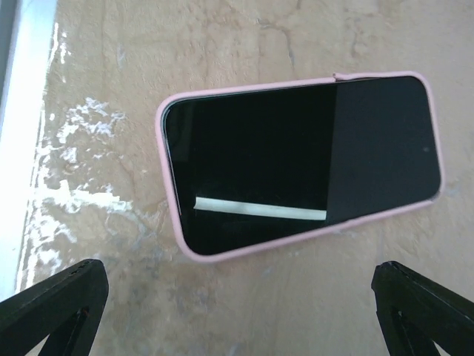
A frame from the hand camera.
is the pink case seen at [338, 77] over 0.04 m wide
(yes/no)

Yes.

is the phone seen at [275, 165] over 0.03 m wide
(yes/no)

Yes.

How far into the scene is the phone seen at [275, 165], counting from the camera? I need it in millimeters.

Maybe 137 mm.

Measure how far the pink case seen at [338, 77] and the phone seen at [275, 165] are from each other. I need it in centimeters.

Straight line: 5.9 cm.

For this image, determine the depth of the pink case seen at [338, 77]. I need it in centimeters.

I'd say 15.0 cm.

